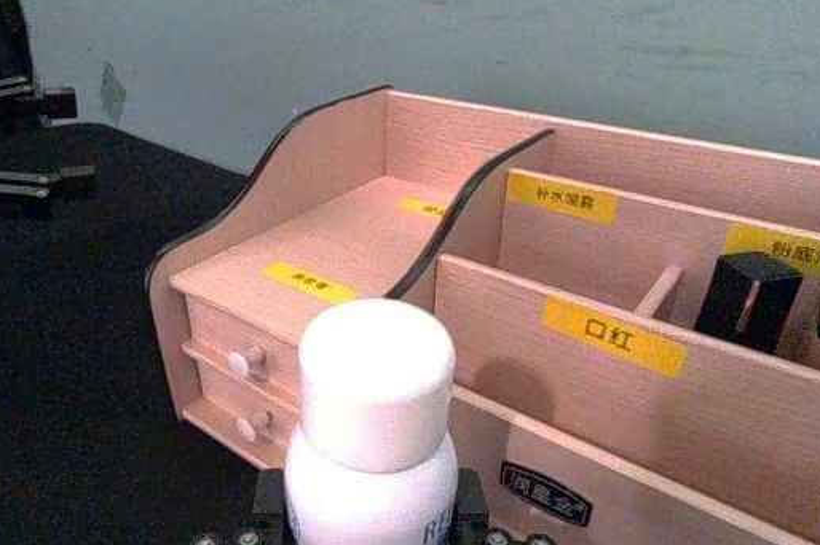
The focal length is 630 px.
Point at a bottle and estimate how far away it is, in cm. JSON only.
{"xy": [369, 477], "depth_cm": 12.9}
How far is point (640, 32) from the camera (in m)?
0.347
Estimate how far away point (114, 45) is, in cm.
73.9
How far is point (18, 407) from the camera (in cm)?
34.6
